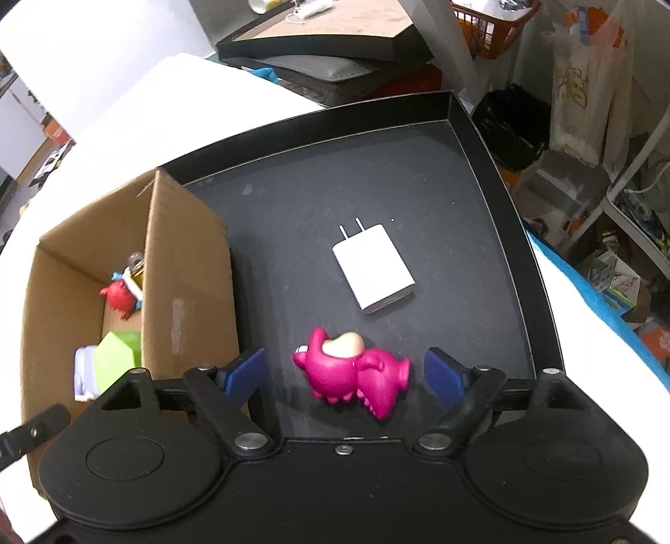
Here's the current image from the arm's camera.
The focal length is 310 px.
From this vantage point, how far off is the point at (295,103) in inches? Round it. -> Roughly 11in
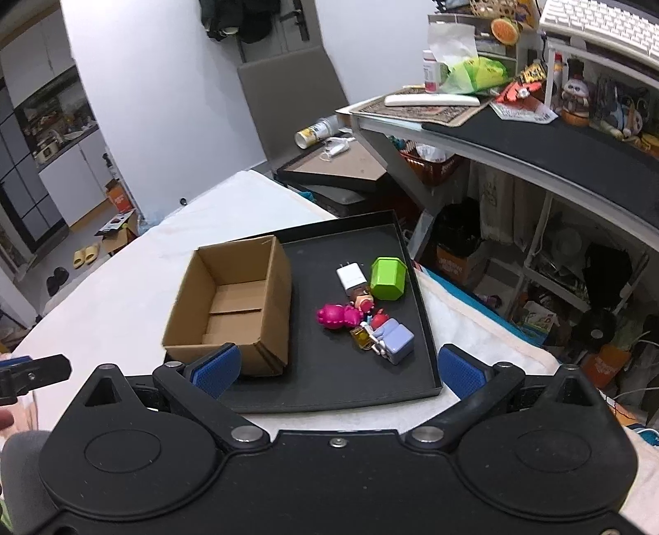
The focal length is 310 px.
From this vantage point, how far off is the point at (351,201) in inches? Round it. -> Roughly 29in
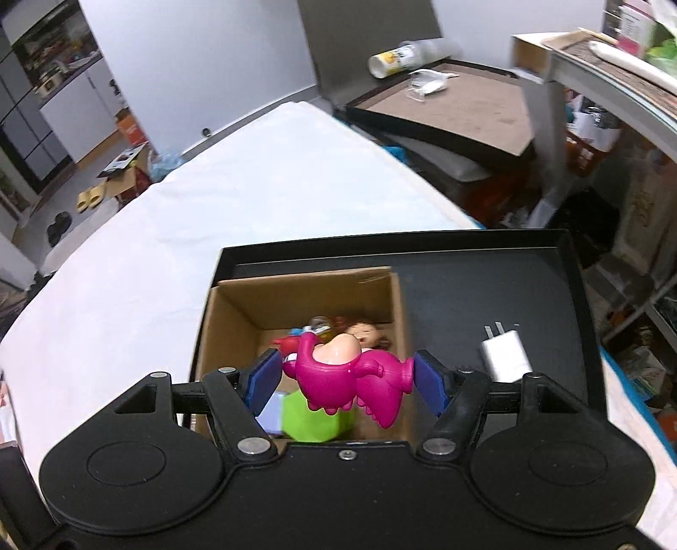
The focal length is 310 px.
From this vantage point, how far off is the point at (183,338) in inches? Round it. -> Roughly 14in
